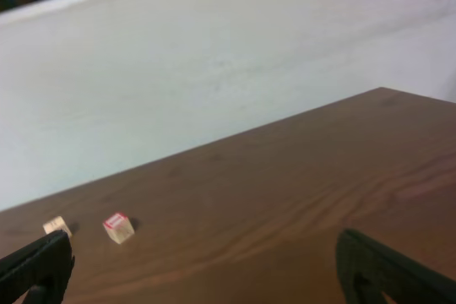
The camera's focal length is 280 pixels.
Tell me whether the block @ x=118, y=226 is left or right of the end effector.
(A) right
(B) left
(B)
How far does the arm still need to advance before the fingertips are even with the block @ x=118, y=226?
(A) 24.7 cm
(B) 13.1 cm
(A)
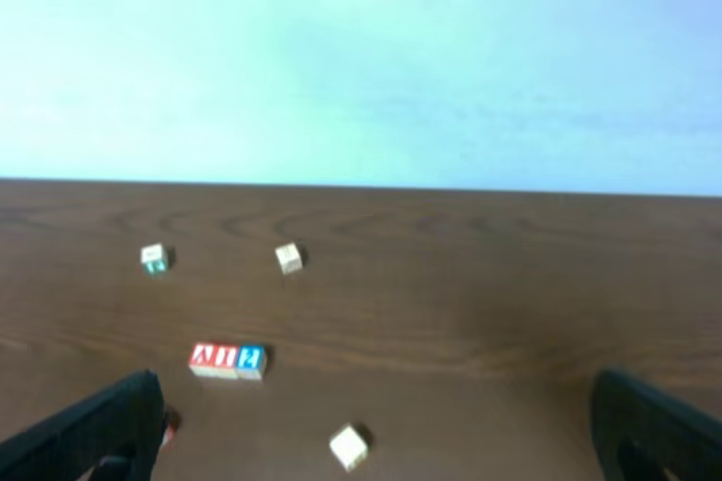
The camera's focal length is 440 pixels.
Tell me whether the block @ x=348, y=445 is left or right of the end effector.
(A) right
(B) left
(B)
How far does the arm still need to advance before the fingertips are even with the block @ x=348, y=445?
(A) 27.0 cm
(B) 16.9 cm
(A)
